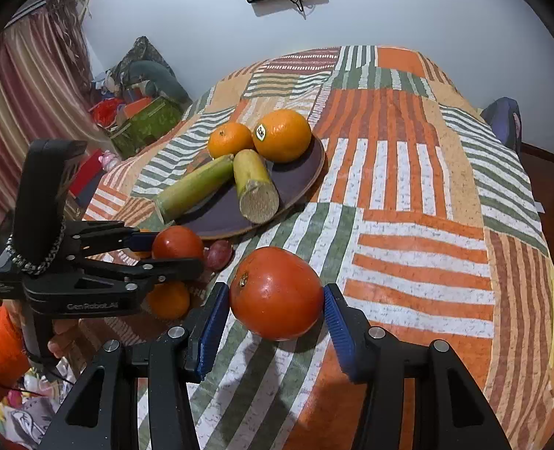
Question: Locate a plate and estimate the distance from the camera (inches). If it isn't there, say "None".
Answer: (296, 182), 9.0 in

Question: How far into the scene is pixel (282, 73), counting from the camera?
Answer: I'd estimate 18.5 in.

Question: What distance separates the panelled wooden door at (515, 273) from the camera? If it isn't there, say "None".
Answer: None

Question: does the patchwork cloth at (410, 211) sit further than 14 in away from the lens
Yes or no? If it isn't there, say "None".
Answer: No

